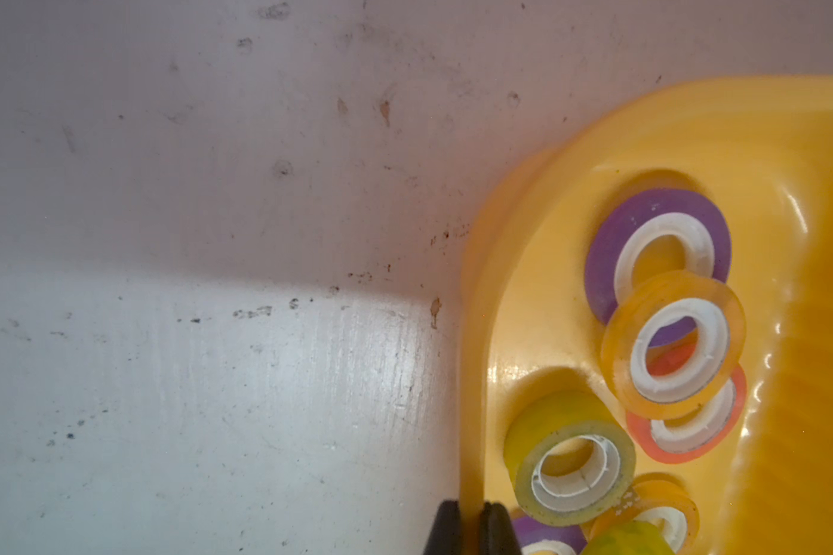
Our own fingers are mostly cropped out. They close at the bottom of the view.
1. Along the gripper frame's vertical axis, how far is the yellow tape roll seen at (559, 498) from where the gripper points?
down by 52mm
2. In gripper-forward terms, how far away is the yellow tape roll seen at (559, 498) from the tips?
49mm
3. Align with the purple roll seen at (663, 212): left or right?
right
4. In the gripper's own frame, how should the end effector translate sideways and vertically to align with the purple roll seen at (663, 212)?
right by 67mm, then up by 51mm
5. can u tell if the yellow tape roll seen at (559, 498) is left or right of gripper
right
